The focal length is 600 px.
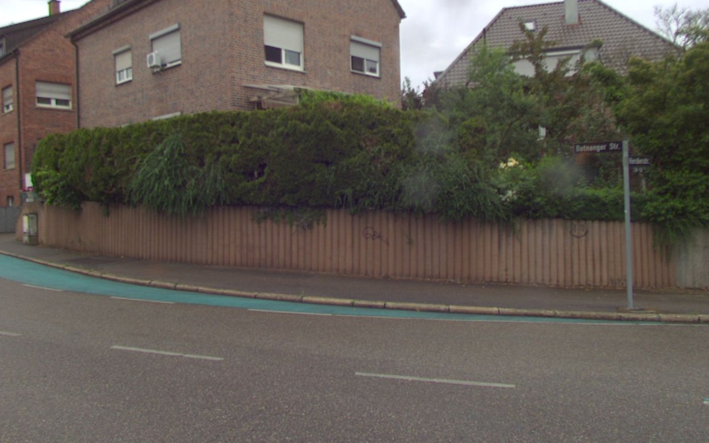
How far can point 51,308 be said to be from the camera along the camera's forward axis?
32.3 feet

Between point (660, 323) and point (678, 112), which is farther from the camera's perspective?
point (678, 112)

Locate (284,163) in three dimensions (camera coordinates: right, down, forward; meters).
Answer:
(-1.71, -1.39, 14.49)

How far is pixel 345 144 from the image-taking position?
558 inches

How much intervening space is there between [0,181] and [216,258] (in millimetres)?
21558

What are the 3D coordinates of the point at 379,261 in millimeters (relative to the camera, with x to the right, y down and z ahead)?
(589, 923, 14653)

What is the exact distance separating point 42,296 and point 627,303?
37.0 feet

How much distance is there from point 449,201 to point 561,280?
325 centimetres

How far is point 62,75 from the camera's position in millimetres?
29373

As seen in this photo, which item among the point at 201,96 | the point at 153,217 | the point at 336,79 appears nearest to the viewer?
the point at 153,217

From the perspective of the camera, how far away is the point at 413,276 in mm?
14584

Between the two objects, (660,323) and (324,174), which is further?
(324,174)

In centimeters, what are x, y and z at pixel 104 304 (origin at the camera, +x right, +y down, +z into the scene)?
(-452, 146, 1055)

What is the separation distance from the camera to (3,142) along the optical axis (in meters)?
30.1

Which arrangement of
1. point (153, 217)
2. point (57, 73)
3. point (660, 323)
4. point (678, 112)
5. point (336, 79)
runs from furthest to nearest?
1. point (57, 73)
2. point (336, 79)
3. point (153, 217)
4. point (678, 112)
5. point (660, 323)

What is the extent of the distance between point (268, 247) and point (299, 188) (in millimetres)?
1779

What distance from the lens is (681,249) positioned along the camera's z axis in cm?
1504

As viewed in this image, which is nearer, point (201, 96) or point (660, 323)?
point (660, 323)

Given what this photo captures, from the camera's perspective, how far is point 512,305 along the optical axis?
11.0 m

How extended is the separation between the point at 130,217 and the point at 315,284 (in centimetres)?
714

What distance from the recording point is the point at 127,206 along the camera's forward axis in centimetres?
1723

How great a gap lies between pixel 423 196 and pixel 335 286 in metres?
2.97

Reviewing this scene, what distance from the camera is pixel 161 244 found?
1645 cm
